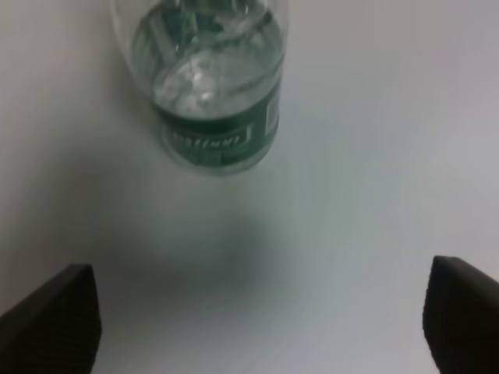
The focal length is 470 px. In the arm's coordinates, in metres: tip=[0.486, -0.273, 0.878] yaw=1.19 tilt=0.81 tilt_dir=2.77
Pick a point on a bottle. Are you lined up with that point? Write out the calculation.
Bottle: pixel (214, 86)
Where the gripper would land if lowered straight down: (250, 346)
Gap right in the picture: about -0.013 m
Gap up in the picture: about 0.076 m
Picture right, in the arm's axes = (cos(yaw), sin(yaw)) = (cos(1.19), sin(1.19)) = (0.372, 0.928)
Picture up, in the arm's axes = (-sin(yaw), cos(yaw)) = (-0.928, 0.372)
Move = gap right * picture right + gap up * picture up = -0.013 * (0.372, 0.928) + 0.076 * (-0.928, 0.372) = (-0.075, 0.016) m
New position = tip + move = (0.486, -0.273) + (-0.075, 0.016) = (0.411, -0.257) m
Length of the move = sqrt((-0.075)^2 + 0.016^2) = 0.077 m
Lined up (within 0.02 m)? 0.077 >= 0.02, so no
